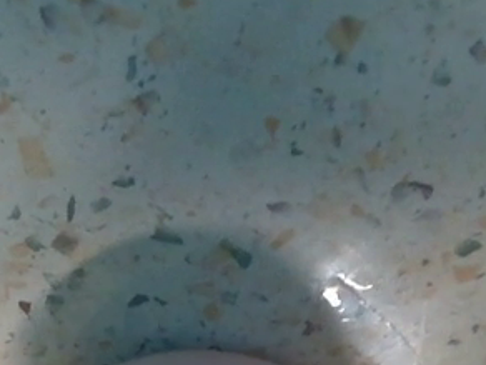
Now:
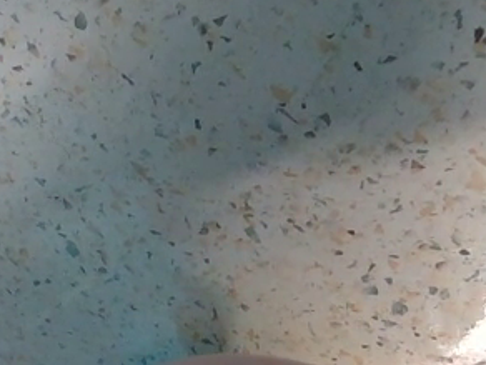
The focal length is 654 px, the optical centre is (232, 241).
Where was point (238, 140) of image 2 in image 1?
out of view
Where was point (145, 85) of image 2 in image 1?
out of view
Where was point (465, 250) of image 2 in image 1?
out of view
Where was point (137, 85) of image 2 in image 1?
out of view
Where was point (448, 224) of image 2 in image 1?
out of view
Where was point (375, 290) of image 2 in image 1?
out of view
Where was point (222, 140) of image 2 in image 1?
out of view
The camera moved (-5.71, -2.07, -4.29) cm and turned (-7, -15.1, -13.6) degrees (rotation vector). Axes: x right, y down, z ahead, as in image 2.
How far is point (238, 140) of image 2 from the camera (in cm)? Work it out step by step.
Match in image 1: out of view, so can't triangulate
Depth ≈ 13.4 cm
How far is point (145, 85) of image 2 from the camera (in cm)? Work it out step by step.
Match in image 1: out of view, so can't triangulate
Depth ≈ 13.5 cm
